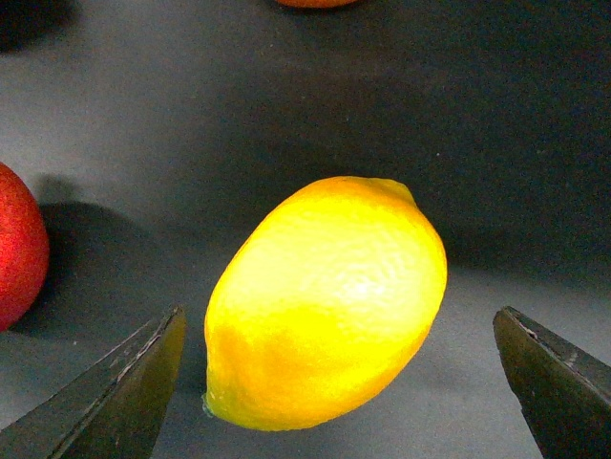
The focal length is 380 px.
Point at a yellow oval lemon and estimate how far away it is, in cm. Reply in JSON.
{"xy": [329, 301], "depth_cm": 9.8}
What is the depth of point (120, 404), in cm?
7.2
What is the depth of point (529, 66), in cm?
18.6
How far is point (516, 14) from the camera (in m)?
0.191
